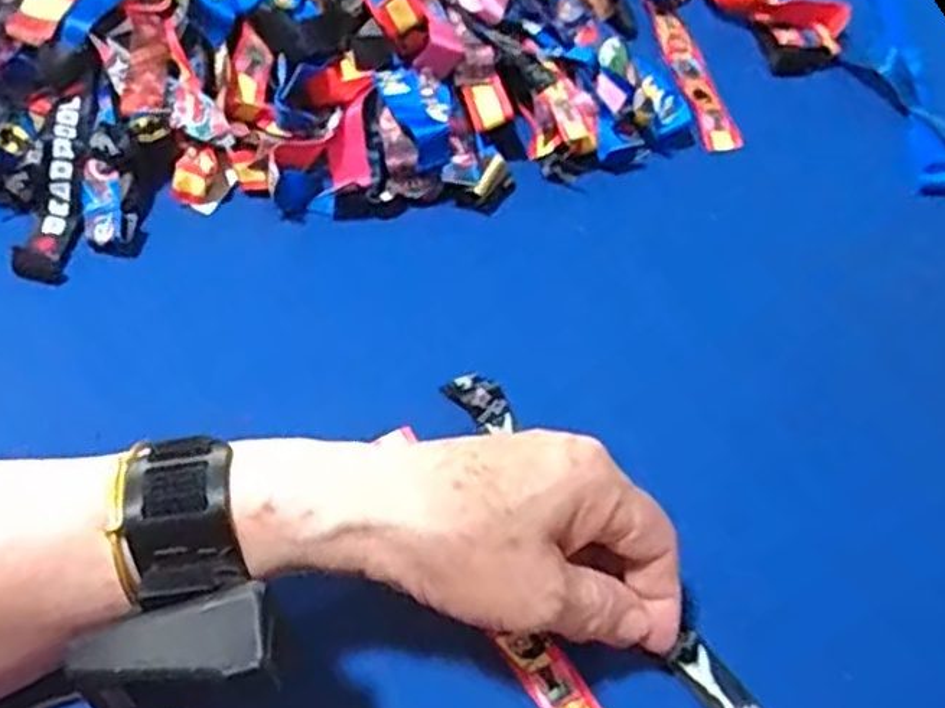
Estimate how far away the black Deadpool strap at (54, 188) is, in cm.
45.2
